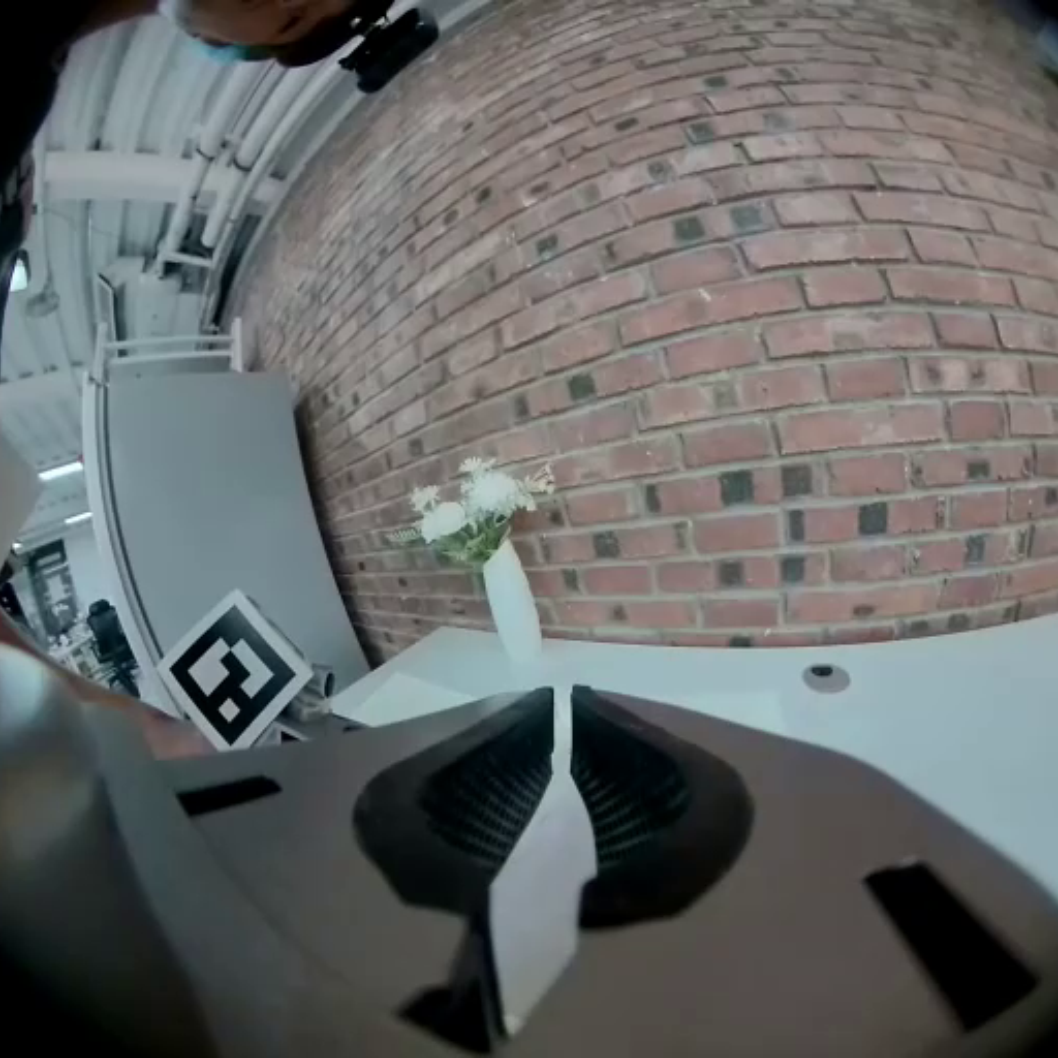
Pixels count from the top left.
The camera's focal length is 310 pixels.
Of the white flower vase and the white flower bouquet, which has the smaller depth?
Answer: Closer: the white flower bouquet
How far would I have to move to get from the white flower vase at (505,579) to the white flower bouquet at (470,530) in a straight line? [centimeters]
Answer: Around 10.7 cm, point to point.
